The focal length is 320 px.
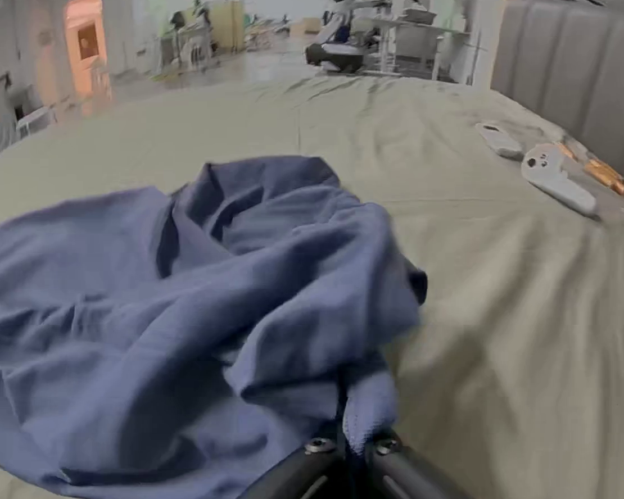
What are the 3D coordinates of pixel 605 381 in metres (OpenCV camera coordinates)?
(0.212, 0.091, 0.149)

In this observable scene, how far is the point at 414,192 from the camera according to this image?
339 millimetres

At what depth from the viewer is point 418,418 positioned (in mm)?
155

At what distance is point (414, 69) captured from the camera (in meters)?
4.034

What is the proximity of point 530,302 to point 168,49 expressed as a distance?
23.256ft

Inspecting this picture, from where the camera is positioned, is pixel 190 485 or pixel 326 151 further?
pixel 326 151

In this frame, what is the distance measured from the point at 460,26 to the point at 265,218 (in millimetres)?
3795

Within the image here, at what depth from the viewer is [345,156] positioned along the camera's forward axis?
0.411m

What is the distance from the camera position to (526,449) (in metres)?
0.129

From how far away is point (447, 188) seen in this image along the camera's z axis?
0.346m

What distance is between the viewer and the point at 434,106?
63.6 cm

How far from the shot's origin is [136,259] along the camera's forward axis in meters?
0.223

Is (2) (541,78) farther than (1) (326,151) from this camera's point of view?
Yes

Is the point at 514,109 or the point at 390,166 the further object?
the point at 514,109

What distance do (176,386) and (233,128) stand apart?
18.64 inches

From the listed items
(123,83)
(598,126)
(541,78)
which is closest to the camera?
(598,126)

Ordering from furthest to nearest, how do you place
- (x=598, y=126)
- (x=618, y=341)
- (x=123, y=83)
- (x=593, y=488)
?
(x=123, y=83) → (x=598, y=126) → (x=618, y=341) → (x=593, y=488)

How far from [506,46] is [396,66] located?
4.057 m

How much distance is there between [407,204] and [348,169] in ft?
0.318

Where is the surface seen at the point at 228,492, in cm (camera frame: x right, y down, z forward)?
(-4.2, 10.6, 11.2)

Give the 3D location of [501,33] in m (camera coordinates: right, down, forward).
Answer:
(0.557, -0.710, 0.745)

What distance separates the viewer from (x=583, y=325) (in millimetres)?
190

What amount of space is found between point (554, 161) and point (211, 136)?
0.518 m
